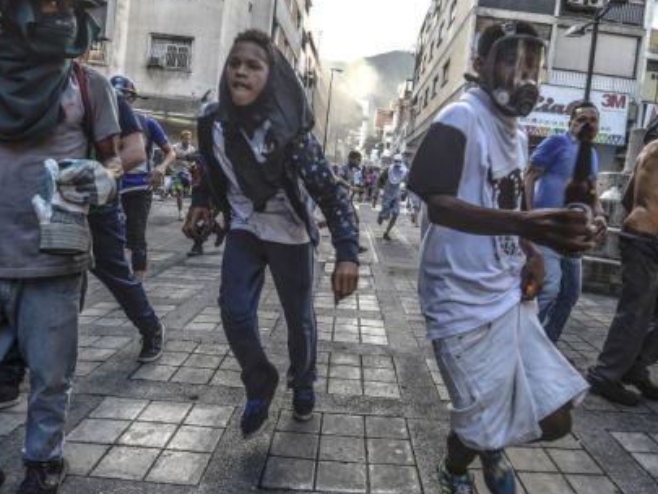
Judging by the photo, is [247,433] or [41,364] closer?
[41,364]

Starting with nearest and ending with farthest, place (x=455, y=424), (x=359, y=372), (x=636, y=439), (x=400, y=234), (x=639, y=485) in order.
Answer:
(x=455, y=424), (x=639, y=485), (x=636, y=439), (x=359, y=372), (x=400, y=234)

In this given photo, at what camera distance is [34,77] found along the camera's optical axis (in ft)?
7.32

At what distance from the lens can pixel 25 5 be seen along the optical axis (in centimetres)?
220

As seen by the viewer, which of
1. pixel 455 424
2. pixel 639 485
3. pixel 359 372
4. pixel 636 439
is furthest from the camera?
pixel 359 372

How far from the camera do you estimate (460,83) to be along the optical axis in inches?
1109

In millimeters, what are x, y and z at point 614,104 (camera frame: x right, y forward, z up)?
(13261, 25792, 6581)

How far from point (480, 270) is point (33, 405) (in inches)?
72.1

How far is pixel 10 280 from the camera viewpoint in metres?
2.31

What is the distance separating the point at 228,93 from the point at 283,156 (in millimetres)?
447

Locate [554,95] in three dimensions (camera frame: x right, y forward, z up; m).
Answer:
(10.34, 25.63, 6.94)

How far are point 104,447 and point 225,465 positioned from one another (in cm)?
61

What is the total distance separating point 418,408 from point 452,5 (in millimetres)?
34597

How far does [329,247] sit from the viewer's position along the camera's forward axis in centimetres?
1119

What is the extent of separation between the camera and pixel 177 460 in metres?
2.86

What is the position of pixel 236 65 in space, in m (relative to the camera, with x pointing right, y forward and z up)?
(-0.45, 2.89, 0.90)

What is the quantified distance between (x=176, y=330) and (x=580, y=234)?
150 inches

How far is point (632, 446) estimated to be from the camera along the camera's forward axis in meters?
3.29

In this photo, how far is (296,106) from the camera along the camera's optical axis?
9.81 ft

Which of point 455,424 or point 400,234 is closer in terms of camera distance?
point 455,424

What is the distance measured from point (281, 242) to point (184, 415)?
3.77 ft

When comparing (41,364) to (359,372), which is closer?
(41,364)

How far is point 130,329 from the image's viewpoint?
4943 mm
